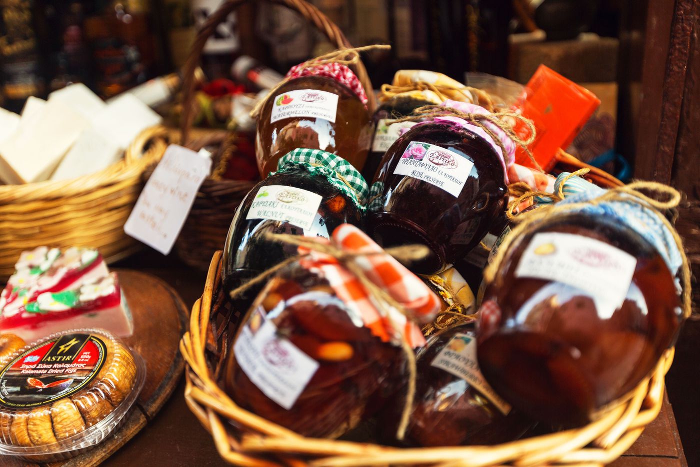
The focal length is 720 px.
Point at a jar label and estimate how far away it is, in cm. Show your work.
Pixel: (579, 266)
Endpoints: (525, 249), (630, 283)
Size in the image = sqrt((630 - 525)^2 + (283 - 249)^2) = 110 px
Actual size ≈ 5.1 cm
Distance = focal length * actual size / size in the image = 720 * 5.1 / 110 = 33.4 cm
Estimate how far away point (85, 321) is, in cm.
54.9
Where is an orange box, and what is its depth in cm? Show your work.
Pixel: (553, 115)
Endpoints: (533, 167), (565, 78)
Size in the image = sqrt((565 - 533)^2 + (167 - 78)^2) = 95 px
Actual size ≈ 7.3 cm
Distance = focal length * actual size / size in the image = 720 * 7.3 / 95 = 55.3 cm
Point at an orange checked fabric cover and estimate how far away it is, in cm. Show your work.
Pixel: (380, 277)
Endpoints: (317, 239), (423, 337)
Size in the image = sqrt((423 - 317)^2 + (337 - 239)^2) = 144 px
Actual size ≈ 7.1 cm
Distance = focal length * actual size / size in the image = 720 * 7.1 / 144 = 35.5 cm
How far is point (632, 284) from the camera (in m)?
0.34
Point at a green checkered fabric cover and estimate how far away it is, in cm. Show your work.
Pixel: (327, 170)
Endpoints: (287, 153), (368, 189)
Size in the image = sqrt((368 - 287)^2 + (189 - 153)^2) = 89 px
Actual size ≈ 5.5 cm
Distance = focal length * actual size / size in the image = 720 * 5.5 / 89 = 44.5 cm
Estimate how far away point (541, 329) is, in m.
0.33
